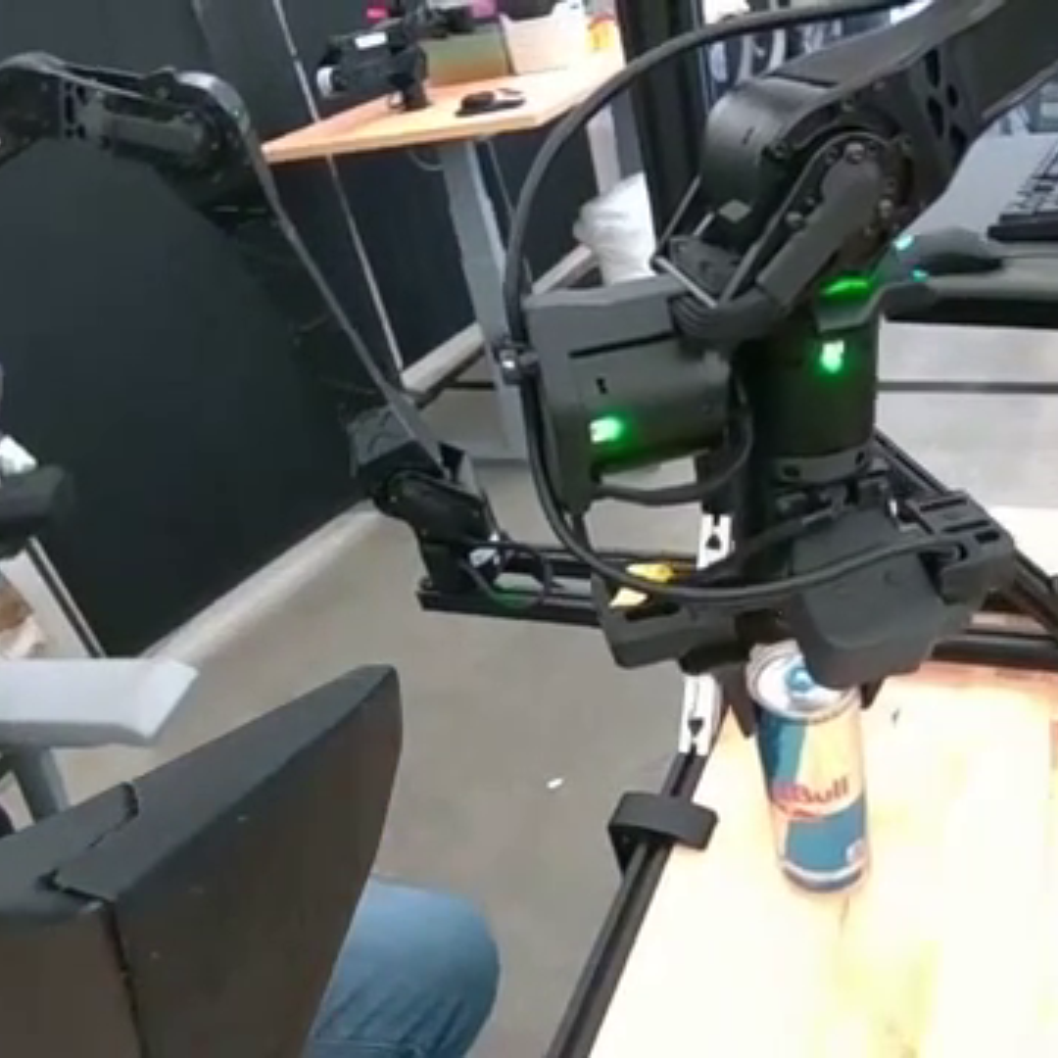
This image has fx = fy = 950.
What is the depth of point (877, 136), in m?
0.302
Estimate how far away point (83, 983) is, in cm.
5.6
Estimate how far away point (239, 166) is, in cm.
56.6
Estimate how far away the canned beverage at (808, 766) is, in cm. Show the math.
Actual span ~ 4.9 cm
Opposite edges: (764, 773), (863, 758)
Span in pixels = sqrt((863 - 764)**2 + (773 - 758)**2) = 100 px
Depth = focal length * actual span / span in pixels = 950 * 4.9 / 100 = 46.5 cm
